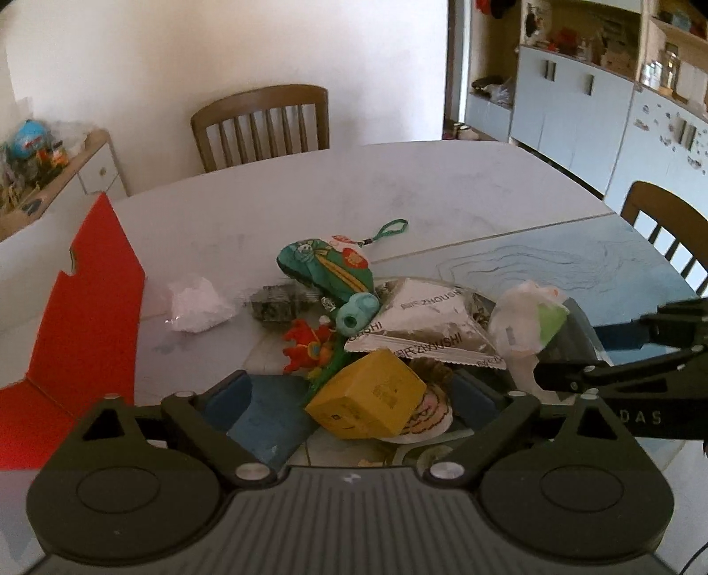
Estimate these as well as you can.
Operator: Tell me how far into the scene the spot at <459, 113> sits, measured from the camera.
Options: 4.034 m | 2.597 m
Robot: 2.597 m
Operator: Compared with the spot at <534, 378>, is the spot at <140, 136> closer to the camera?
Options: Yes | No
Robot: No
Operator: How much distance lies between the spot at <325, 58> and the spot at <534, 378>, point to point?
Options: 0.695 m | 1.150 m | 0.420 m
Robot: 1.150 m
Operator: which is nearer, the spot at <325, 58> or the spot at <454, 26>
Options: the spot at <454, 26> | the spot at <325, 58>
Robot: the spot at <325, 58>
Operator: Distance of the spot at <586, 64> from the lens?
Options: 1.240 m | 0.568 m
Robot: 1.240 m
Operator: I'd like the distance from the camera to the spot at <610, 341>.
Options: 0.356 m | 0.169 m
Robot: 0.169 m
